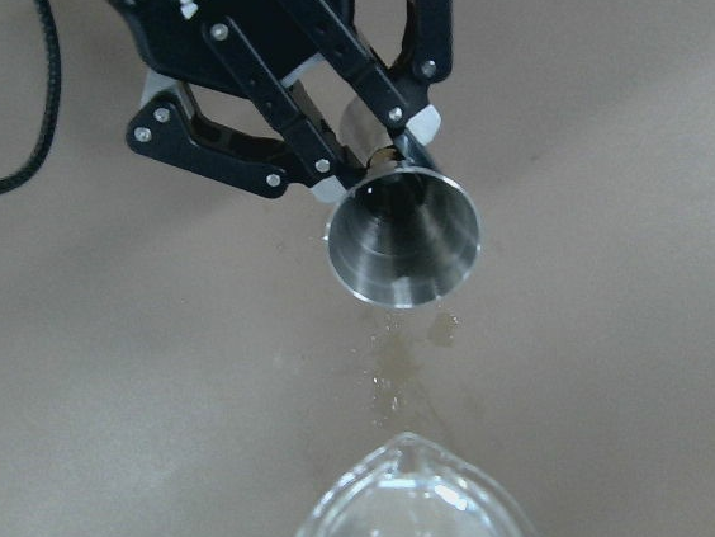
The spot at (x=544, y=481) is how far from the camera in mm?

393

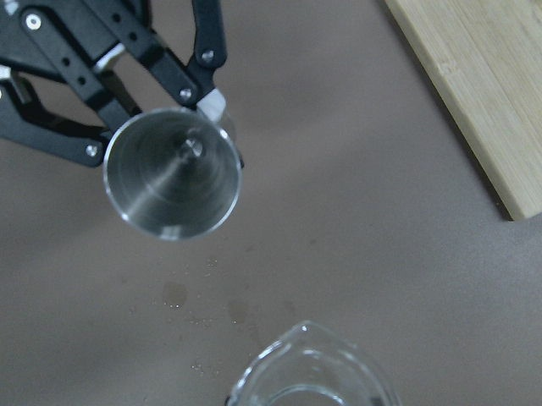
The spot at (x=123, y=44) is how far from the camera in mm?

168

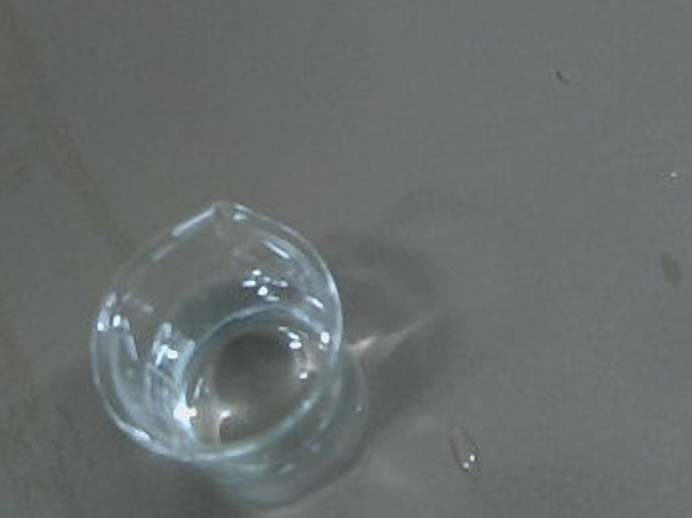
The spot at (x=453, y=291) is how far from the camera in mm?

242

